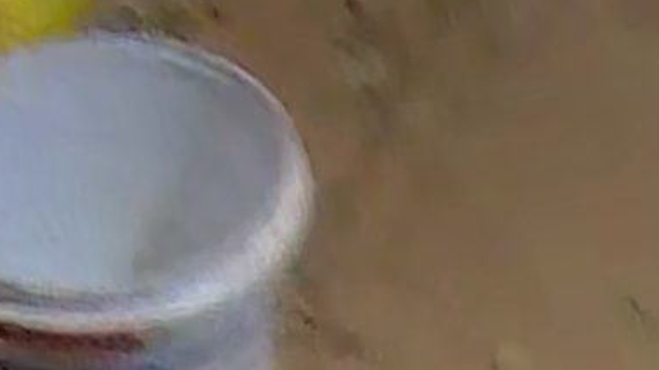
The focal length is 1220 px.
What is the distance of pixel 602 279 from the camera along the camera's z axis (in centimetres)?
155.9

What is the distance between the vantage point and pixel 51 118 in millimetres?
882

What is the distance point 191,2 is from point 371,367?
2.045 ft

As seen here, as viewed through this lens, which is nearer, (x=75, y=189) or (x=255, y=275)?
(x=255, y=275)

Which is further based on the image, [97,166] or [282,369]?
[282,369]

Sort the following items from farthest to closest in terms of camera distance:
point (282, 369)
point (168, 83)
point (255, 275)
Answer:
point (282, 369)
point (168, 83)
point (255, 275)

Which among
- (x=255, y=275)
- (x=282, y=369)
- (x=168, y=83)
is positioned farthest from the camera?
(x=282, y=369)

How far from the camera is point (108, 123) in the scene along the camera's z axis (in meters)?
0.88

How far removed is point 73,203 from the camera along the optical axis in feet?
2.93

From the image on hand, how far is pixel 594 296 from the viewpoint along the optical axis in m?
1.56

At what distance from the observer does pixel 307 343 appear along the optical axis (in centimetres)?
101.8

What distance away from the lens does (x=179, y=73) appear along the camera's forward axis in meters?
0.87

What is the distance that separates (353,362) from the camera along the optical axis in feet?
3.26

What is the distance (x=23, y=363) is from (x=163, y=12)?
772 mm

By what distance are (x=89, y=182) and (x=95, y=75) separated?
0.08 m

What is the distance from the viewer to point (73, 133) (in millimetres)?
877

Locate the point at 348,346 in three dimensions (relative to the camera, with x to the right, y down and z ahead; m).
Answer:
(0.016, 0.137, 1.032)

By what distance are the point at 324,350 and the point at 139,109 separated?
0.27 metres

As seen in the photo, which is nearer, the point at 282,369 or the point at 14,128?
the point at 14,128

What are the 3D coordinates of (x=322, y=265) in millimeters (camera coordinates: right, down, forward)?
(-7, 83, 1259)

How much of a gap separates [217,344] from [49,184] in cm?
17.9

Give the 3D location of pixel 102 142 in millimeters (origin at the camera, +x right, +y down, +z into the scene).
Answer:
(-160, -30, 883)

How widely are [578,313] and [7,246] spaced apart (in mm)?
867
